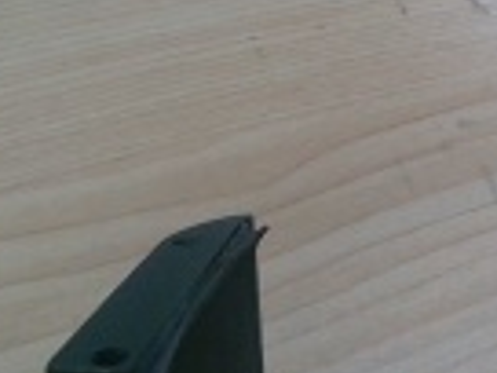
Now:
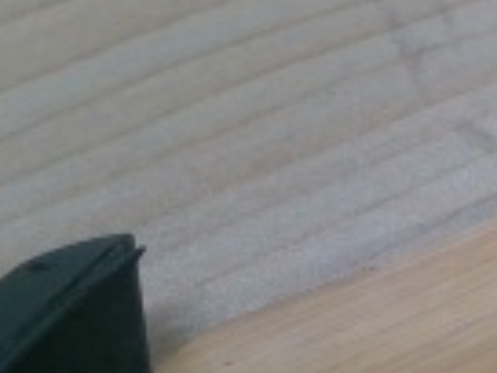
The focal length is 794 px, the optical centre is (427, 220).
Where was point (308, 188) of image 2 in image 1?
[459, 331]
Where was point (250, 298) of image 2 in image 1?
out of view
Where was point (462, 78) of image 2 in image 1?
out of view
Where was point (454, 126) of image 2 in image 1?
out of view
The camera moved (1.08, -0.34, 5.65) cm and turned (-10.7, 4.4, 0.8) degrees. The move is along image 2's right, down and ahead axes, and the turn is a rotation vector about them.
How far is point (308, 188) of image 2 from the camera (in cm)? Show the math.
Same point in image 1: (459, 331)
Lens distortion: small
With the camera's turn undone = (459, 331) rotated by (10.7, -4.4, -0.8) degrees = (398, 182)
Parallax in x = 398 − 308 = 90 px
Pixels from centre = 398 − 427 = -29 px
Depth = (focal length × move right − pixels from centre × move ahead) / parallax = (794 × 1.08 − (-29) × 5.65) / 90 = (857.52 − (-163.85)) / 90 = 1021.37 / 90 = 11.3 cm
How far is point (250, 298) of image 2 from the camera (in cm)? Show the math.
Same point in image 1: out of view, so can't triangulate
Depth by eye ≈ 10.5 cm
